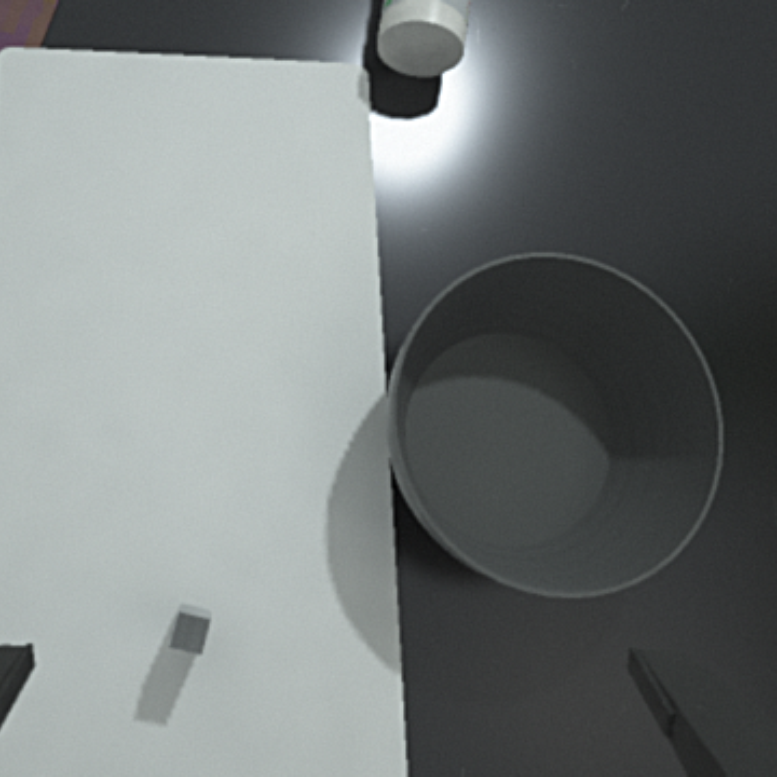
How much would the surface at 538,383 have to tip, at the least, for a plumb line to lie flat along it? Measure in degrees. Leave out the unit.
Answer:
90
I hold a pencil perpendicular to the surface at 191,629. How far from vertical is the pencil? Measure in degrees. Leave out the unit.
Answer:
0
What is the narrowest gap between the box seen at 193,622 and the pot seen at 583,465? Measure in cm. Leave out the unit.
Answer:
11
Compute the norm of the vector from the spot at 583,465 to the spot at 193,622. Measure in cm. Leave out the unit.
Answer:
25
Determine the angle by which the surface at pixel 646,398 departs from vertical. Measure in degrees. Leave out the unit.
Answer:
22
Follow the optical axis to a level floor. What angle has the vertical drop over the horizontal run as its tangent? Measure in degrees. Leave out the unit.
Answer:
73
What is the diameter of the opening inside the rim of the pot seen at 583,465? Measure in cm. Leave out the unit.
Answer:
17
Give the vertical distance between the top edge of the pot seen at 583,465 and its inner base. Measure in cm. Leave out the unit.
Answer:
7
